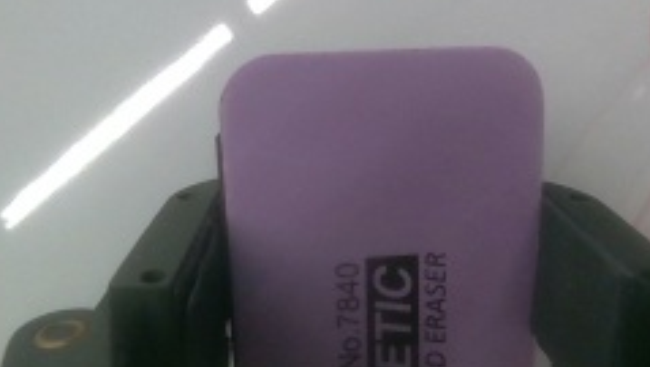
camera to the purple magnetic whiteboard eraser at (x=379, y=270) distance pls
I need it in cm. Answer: approx. 8.6 cm
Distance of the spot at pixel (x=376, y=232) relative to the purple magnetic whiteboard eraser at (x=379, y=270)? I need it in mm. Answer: approx. 6 mm
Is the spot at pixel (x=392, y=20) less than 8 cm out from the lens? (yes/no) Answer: no
